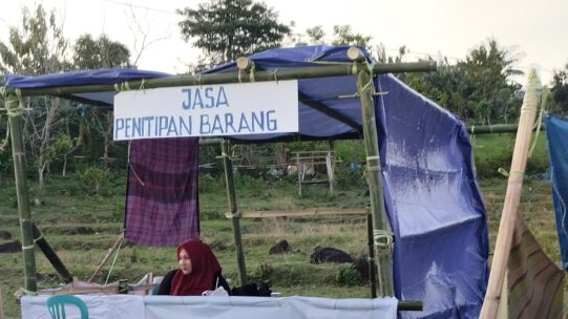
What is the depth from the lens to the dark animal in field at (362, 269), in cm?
1305.5
